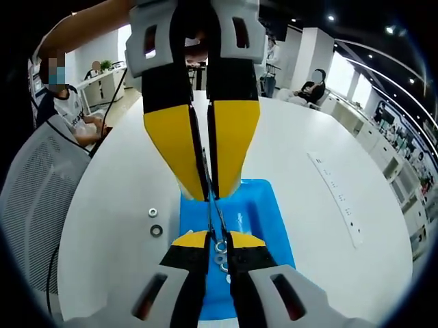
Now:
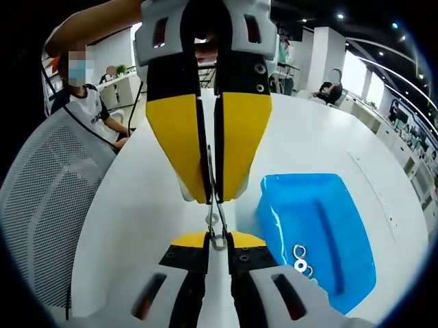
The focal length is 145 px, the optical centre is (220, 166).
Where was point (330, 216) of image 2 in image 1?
[261, 219]
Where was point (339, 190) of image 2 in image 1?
[268, 195]
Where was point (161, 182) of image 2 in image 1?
[121, 182]
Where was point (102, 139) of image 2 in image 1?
[80, 145]
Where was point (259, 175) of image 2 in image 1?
hidden
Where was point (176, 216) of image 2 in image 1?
[128, 209]
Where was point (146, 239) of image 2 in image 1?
[107, 226]
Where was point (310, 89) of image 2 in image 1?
[293, 88]
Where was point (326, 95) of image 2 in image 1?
[307, 94]
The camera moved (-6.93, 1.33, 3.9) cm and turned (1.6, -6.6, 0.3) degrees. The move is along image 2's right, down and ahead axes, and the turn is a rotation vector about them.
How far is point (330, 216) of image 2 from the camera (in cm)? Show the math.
In image 1: (261, 219)
Lens distortion: too large to triangulate
Estimated depth: about 15.0 cm
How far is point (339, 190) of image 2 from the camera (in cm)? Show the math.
In image 1: (268, 195)
Lens distortion: too large to triangulate
Estimated depth: about 14.1 cm
